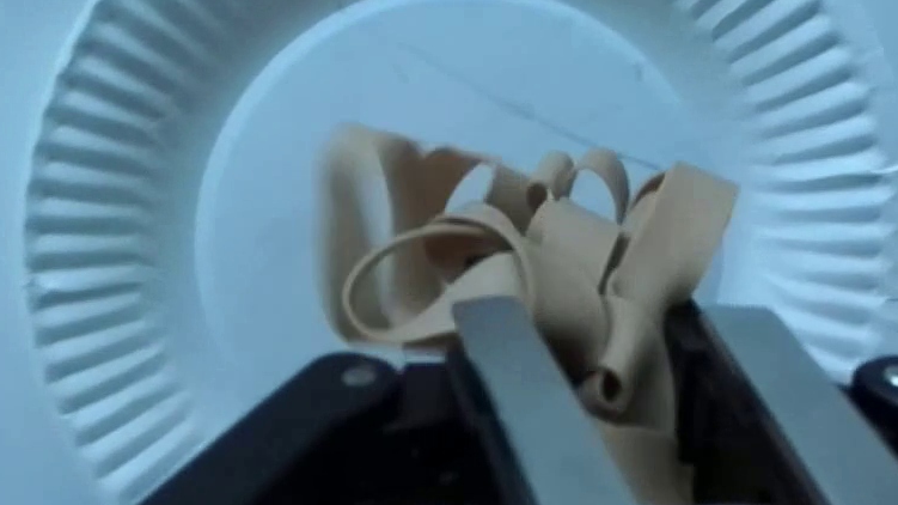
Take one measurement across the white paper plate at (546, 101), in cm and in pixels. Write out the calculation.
Physical span ≈ 20.9 cm
Opposite edges: (29, 195), (875, 43)
Span in pixels = √((875 − 29)² + (195 − 43)²) = 860 px
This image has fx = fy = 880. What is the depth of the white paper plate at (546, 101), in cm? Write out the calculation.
Distance from the camera = focal length × physical span ÷ span in pixels = 880 × 20.9 ÷ 860 = 21.4 cm
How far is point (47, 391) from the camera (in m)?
0.216
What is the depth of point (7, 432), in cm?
23.9
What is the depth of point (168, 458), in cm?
22.7
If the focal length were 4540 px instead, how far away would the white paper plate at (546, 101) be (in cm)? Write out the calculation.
Distance from the camera = focal length × physical span ÷ span in pixels = 4540 × 20.9 ÷ 860 = 110.3 cm
